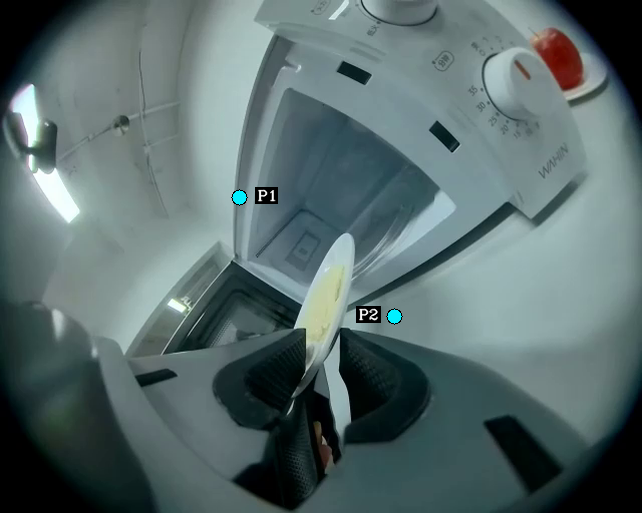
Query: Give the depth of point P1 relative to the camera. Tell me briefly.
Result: Depth: 17.8 centimetres.
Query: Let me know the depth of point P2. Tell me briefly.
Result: 17.2 centimetres, roughly.
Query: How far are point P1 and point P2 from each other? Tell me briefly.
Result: I get 25.0 centimetres.
